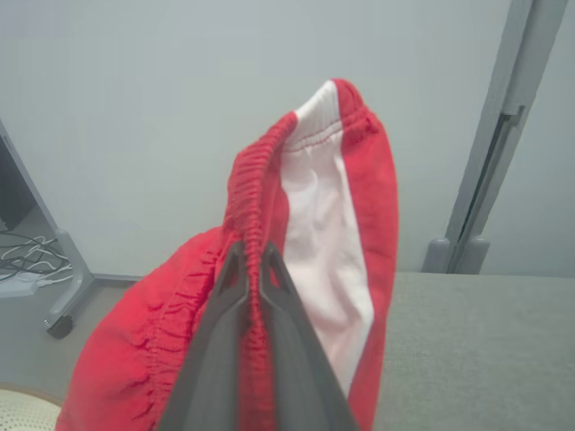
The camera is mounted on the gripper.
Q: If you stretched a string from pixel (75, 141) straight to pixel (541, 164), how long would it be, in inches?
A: Around 34.8 inches.
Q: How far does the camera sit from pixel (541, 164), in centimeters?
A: Around 53.3 centimeters.
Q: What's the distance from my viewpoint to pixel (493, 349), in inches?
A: Around 11.2 inches.
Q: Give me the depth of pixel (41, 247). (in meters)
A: Around 1.026 meters.
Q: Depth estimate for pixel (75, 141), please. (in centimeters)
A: Around 58.4 centimeters.
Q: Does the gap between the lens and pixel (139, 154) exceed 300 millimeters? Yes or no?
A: Yes.
